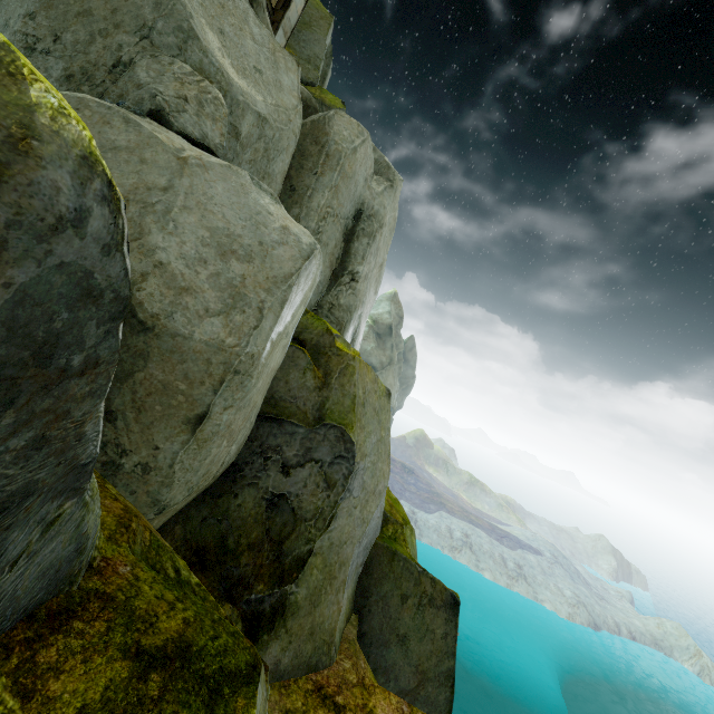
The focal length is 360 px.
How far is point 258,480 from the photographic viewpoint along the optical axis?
26.5 feet

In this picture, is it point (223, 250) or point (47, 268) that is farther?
point (223, 250)

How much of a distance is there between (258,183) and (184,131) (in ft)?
4.15

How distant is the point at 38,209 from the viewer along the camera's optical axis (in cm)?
93

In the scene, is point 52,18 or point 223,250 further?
point 52,18

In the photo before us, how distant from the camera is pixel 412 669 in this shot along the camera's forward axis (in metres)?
9.73

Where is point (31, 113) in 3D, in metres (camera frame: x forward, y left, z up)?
(0.90, 0.82, 0.62)

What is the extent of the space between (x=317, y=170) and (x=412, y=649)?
13.8 meters

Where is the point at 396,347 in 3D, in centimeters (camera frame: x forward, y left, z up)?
(6625, -735, 176)

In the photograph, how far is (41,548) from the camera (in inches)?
76.2

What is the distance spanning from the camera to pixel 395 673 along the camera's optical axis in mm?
9508

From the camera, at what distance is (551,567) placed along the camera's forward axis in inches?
2005

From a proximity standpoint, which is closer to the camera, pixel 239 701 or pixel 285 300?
pixel 239 701

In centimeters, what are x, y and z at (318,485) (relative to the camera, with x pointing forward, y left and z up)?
(850, 92, -307)

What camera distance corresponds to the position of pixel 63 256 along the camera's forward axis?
105 cm

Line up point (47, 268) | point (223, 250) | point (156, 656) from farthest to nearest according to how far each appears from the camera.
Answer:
point (223, 250), point (156, 656), point (47, 268)

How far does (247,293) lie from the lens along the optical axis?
4.89m

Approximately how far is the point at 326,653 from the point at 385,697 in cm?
148

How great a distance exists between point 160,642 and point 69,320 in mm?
2270

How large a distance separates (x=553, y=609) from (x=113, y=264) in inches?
2261

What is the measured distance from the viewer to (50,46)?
582 cm

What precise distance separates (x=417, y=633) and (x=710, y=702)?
5967cm

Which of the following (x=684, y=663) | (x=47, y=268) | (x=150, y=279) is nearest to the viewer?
(x=47, y=268)
